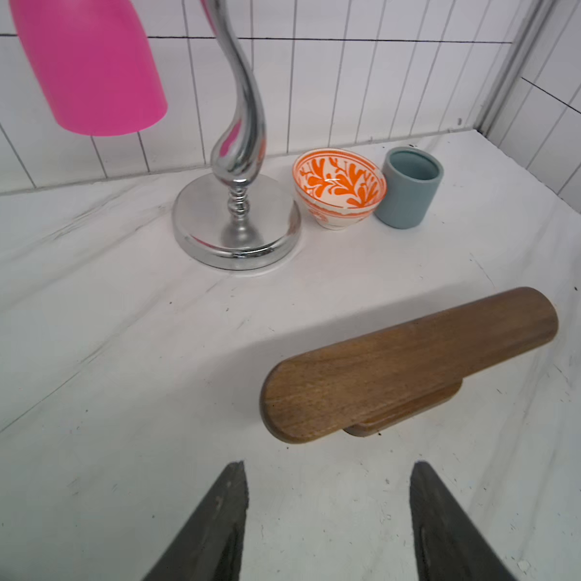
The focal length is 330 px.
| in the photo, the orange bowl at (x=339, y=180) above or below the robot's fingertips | above |
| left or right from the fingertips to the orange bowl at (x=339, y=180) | right |
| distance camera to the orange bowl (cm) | 43 |
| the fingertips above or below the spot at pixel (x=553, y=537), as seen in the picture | above |
